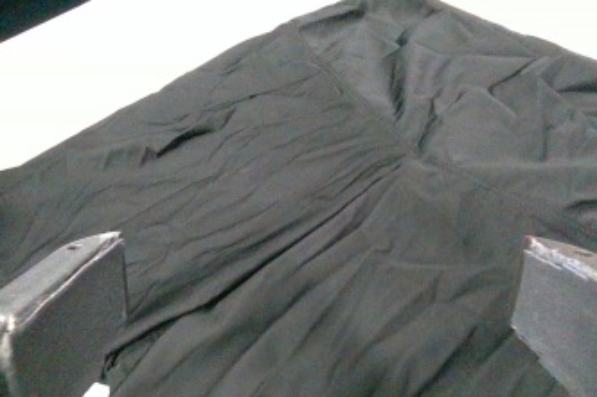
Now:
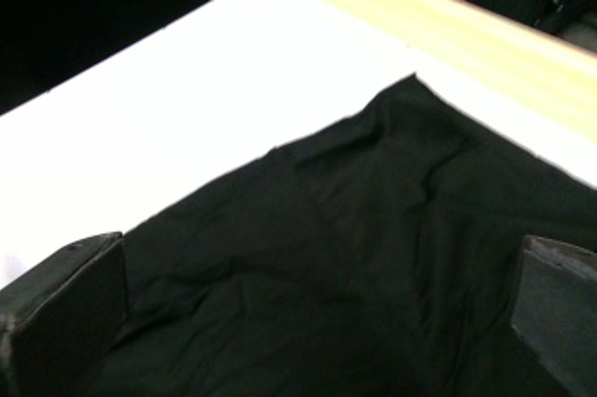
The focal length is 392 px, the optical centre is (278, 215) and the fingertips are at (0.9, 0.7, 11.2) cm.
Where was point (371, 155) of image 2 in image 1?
[359, 26]
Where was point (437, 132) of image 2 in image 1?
[409, 6]
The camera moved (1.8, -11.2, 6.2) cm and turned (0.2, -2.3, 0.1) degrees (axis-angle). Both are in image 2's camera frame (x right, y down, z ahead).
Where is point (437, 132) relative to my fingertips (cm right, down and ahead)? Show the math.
Match in image 1: (409, 6)
Lens distortion: small
Corrected for the turn = (409, 6) rotated by (-0.2, 2.3, -0.1) degrees = (426, 5)
Disparity in y = 5 − 132 = -127 px
Pixels from centre = 5 − 215 = -210 px
Depth = (focal length × move down − pixels from centre × move ahead) ÷ disparity = (392 × (-11.2) − (-210) × 6.2) ÷ (-127) = (-4390.4 − (-1302)) ÷ (-127) = -3088.4 ÷ (-127) = 24.3 cm
Right of the camera = (x − centre x) × depth ÷ focal length = (437 − 278) × 24.3 ÷ 392 = 9.9 cm
Down from the camera = (y − centre y) × depth ÷ focal length = (132 − 215) × 24.3 ÷ 392 = -5.1 cm
From the fingertips = (right, down, depth) − fingertips = (9.9, -5.1, 24.3) − (0.9, 0.7, 11.2) = (9.0, -5.8, 13.1) cm
Is that point where the fingertips would close? no
